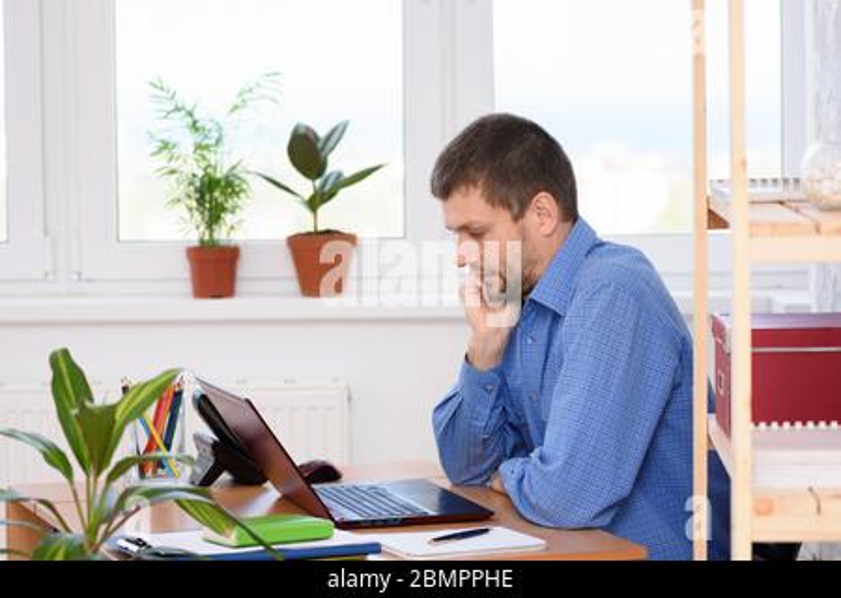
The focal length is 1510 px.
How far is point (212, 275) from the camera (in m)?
3.631
